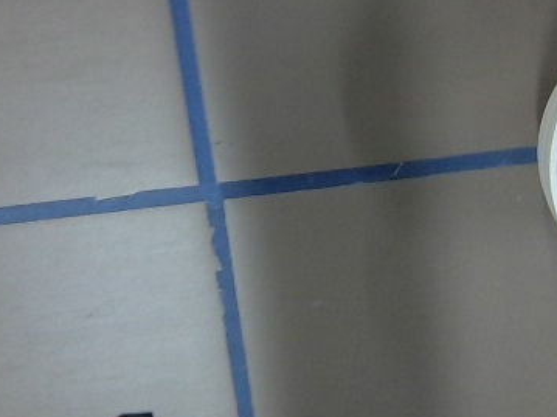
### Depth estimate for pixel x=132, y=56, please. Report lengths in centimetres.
39.0 centimetres

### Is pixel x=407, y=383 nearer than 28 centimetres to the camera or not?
no

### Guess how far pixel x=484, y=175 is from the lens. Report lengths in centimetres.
41.3 centimetres

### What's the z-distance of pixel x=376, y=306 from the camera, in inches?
17.1 inches

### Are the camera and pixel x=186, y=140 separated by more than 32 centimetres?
yes

